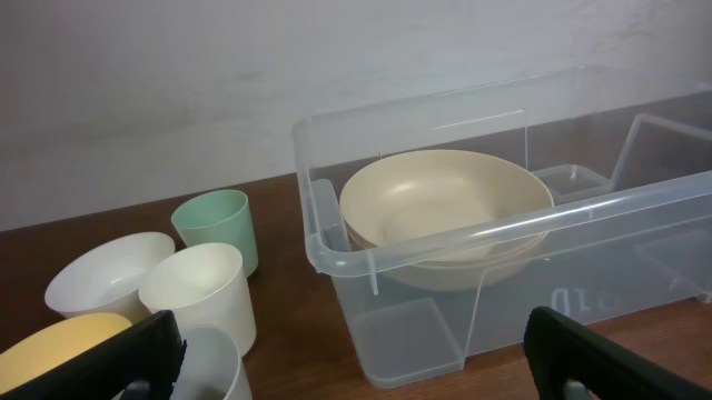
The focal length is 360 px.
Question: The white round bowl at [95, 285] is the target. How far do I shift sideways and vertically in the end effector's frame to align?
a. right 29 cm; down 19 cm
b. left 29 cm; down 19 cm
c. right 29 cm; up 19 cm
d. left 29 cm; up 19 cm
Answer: b

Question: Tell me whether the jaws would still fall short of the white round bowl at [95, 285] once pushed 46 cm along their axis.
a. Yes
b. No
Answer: b

